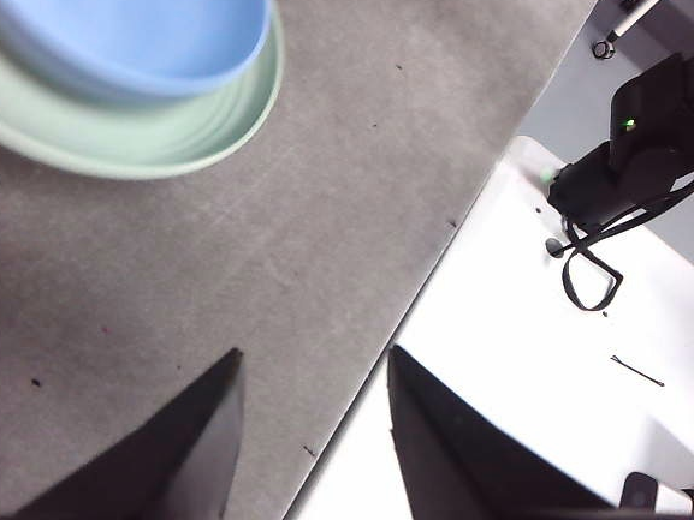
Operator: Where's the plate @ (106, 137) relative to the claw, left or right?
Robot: Left
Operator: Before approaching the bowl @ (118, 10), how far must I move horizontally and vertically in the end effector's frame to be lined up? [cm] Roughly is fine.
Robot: Left by 12 centimetres; up by 8 centimetres
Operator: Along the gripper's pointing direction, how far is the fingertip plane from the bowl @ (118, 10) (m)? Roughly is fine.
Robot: 0.26 metres
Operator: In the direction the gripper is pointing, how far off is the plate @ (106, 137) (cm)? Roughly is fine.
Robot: 22 centimetres
